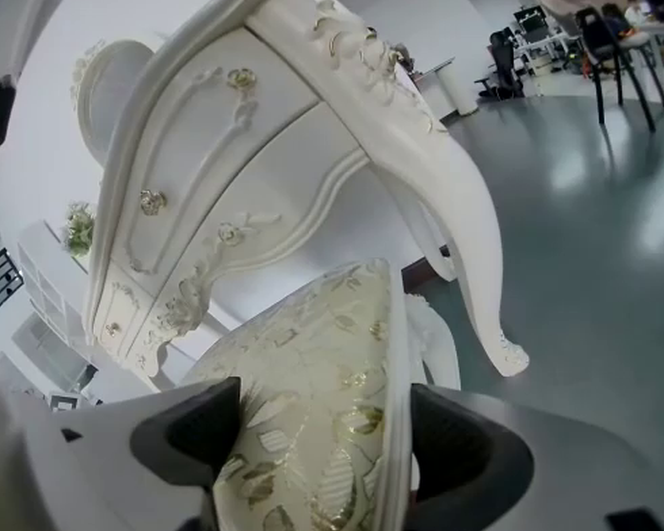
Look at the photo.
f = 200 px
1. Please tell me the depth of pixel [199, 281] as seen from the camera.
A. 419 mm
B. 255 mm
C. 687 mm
B
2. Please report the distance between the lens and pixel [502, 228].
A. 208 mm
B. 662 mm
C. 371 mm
B
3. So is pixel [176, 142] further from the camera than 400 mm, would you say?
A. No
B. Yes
A
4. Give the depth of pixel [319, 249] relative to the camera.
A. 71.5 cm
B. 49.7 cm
A
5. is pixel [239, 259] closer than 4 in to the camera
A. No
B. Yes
A
